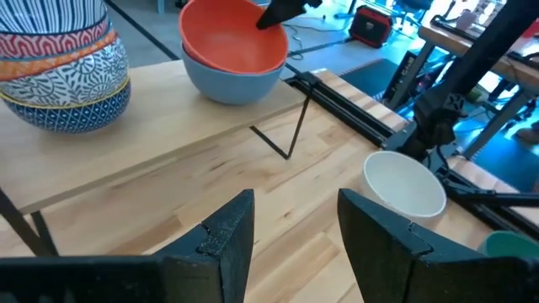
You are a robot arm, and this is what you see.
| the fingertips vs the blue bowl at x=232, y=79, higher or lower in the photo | lower |
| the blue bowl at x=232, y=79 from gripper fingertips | 28.1 cm |
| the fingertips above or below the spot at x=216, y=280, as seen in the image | above |
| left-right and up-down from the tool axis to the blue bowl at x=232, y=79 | left: 6.3 cm and up: 2.5 cm |
